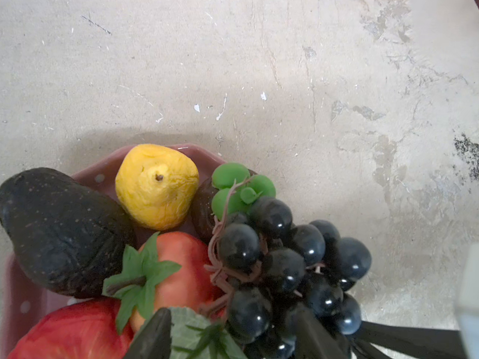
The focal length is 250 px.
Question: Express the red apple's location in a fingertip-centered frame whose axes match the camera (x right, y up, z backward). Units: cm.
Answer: (-7.4, -1.9, -1.6)

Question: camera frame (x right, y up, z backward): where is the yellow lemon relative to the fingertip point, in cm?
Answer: (-4.4, 4.9, -5.2)

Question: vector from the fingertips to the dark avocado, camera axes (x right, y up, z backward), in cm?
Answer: (-8.9, 2.7, -3.5)

